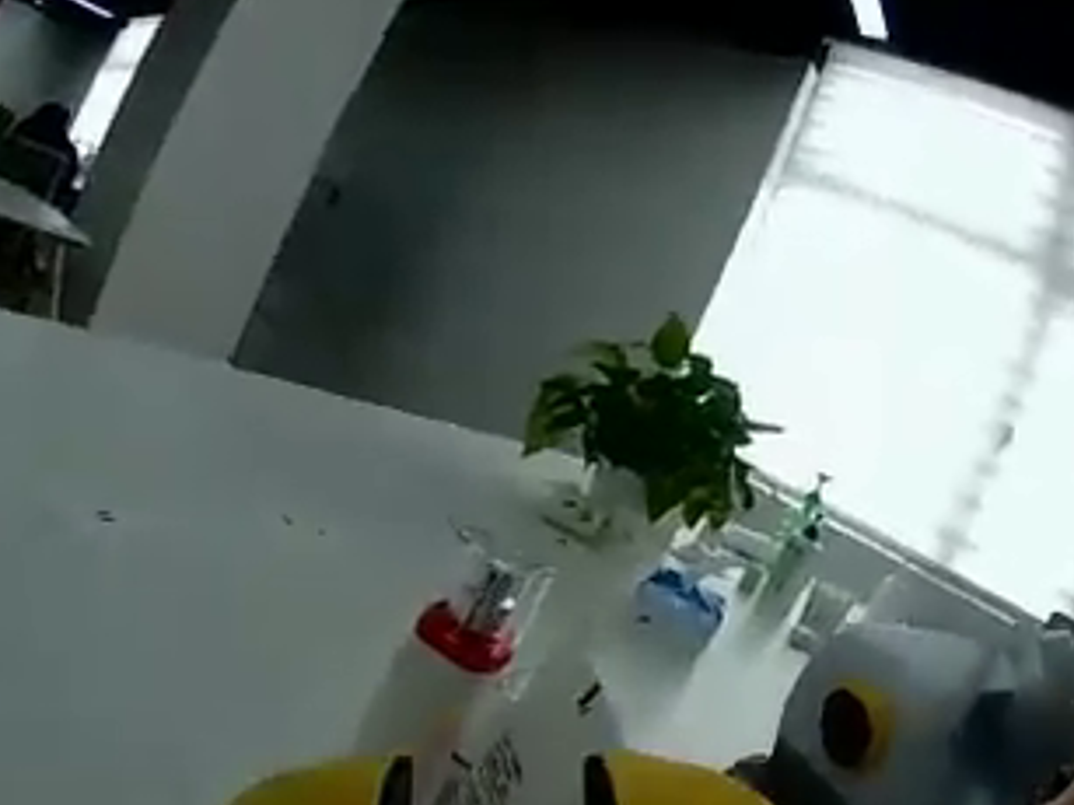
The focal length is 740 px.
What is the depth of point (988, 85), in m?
2.048
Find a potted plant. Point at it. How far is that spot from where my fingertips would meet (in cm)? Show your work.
Where the fingertips would meet: pixel (474, 696), depth ≈ 12.4 cm
Potted plant: pixel (659, 425), depth ≈ 112.7 cm
Ahead = object depth − fingertip depth = 112.7 − 12.4 = 100.3 cm
Right of the fingertips ≈ 26.8 cm
Down from the fingertips ≈ -3.1 cm
Total distance = √(ahead² + right² + down²) = √(100.3² + 26.8² + (-3.1)²) = 103.9 cm
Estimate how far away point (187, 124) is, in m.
2.437
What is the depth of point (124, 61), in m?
4.449
